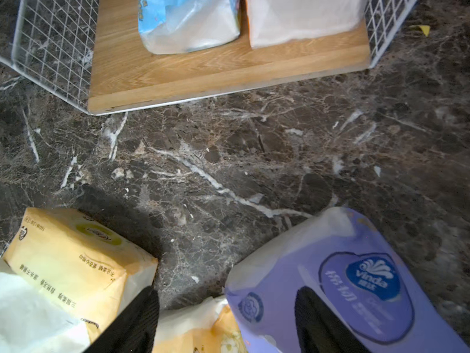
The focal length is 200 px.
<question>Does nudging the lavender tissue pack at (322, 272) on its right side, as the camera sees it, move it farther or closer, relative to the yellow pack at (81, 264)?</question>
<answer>closer</answer>
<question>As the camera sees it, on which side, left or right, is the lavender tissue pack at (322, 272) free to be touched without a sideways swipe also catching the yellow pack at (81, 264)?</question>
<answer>right</answer>
